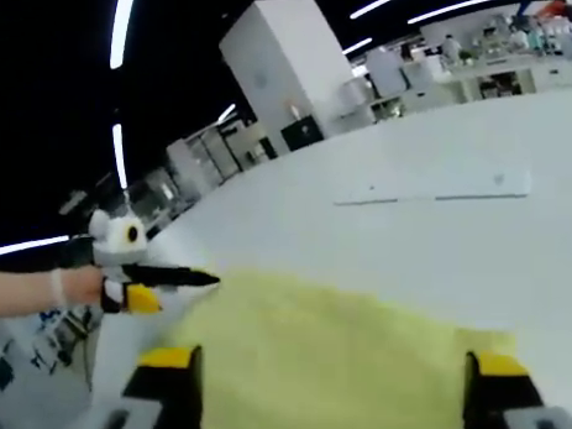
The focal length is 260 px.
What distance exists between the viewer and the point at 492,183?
9.29 inches

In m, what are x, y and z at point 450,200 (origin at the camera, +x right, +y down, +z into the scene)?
(0.189, -0.018, 0.258)

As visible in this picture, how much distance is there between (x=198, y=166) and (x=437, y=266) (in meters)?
6.458

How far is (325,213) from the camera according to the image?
0.410 meters

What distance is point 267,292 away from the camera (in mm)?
277

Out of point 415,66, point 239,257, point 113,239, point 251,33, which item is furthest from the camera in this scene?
point 251,33

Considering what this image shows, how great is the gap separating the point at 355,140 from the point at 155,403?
861 mm

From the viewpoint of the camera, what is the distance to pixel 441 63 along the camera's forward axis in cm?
183.4

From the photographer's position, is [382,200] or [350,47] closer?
[382,200]

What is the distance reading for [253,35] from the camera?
2.591 meters

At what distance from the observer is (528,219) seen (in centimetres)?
16.0

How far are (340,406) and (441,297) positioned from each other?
4.27 inches

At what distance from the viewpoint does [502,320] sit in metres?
0.112

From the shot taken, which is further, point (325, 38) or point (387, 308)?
point (325, 38)

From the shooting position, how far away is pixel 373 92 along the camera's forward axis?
2291mm

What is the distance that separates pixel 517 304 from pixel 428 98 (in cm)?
226.1

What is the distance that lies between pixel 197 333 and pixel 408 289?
23.5 cm

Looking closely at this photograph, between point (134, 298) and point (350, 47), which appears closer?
point (134, 298)

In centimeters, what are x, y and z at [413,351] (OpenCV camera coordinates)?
(7.7, 8.6, 13.1)

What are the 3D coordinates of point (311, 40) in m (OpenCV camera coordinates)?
(0.220, -2.130, 2.644)

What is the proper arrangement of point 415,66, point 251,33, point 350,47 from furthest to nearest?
1. point 350,47
2. point 251,33
3. point 415,66

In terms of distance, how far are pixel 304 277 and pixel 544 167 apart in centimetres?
33.3

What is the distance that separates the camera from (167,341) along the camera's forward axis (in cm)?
29.0
